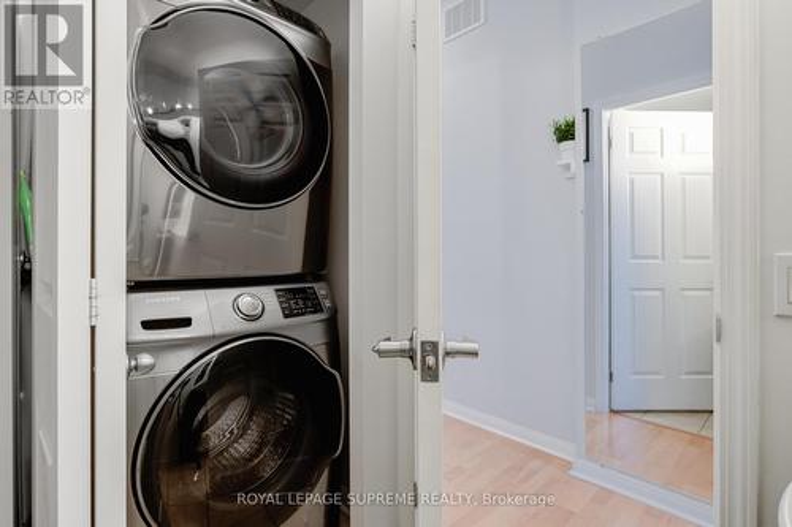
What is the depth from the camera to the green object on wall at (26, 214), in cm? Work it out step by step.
Edges: (24, 173), (28, 246)
Real size across the line of sight ≈ 15.4 cm
Apparent size = √((28 - 24)² + (246 - 173)²) = 73 px
Focal length ≈ 460 px
Depth = focal length · real size / apparent size = 460 · 15.4 / 73 = 97.0 cm
